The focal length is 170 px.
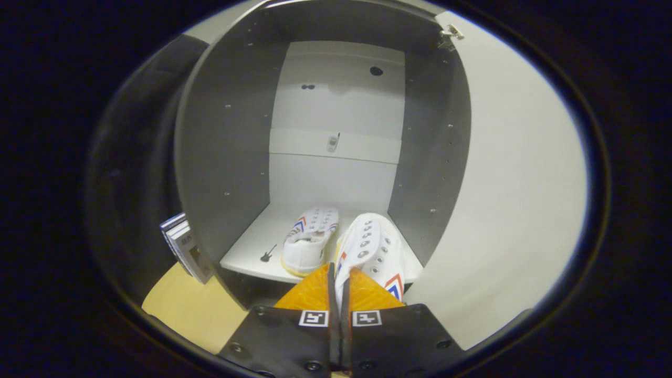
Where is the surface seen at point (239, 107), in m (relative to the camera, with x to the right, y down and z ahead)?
(-0.172, -0.173, 0.218)

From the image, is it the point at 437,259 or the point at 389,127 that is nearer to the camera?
the point at 437,259

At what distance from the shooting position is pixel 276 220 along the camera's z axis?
0.369m

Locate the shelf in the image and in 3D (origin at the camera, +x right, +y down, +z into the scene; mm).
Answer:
[247,252], at (-157, 109, 244)

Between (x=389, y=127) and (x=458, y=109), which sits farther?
(x=389, y=127)

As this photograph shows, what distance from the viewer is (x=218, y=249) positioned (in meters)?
0.208

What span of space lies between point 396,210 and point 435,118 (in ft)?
0.872

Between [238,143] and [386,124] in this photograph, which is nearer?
[238,143]

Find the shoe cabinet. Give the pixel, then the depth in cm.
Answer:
[221, 157], 20.9 cm

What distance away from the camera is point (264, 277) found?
0.210 m

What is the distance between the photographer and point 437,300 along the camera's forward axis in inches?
6.65

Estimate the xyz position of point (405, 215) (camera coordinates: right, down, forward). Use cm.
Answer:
(14.3, 5.0, 36.0)

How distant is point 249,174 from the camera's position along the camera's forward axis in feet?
1.037

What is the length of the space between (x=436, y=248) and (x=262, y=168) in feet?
1.343

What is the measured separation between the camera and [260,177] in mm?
380

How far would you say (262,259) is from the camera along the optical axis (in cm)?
23.6

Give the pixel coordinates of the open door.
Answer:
(514, 184)

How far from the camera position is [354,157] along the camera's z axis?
0.429m

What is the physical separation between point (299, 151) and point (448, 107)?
354 millimetres

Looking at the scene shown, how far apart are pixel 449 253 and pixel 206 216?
0.336 metres
